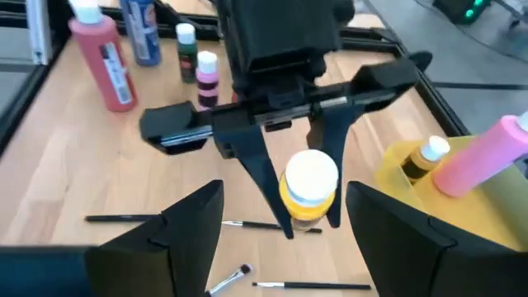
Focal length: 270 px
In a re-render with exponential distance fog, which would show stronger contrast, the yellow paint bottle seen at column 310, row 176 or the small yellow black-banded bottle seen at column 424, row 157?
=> The yellow paint bottle.
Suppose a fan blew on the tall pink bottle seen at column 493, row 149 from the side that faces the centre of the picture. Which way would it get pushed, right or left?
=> Right.
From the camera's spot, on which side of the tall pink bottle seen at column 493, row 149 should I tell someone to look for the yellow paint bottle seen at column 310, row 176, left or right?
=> Left.
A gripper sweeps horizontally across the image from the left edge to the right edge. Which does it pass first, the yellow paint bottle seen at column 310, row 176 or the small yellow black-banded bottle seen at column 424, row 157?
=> The yellow paint bottle.
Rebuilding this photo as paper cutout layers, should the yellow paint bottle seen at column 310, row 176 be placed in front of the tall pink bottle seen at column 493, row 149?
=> Yes.
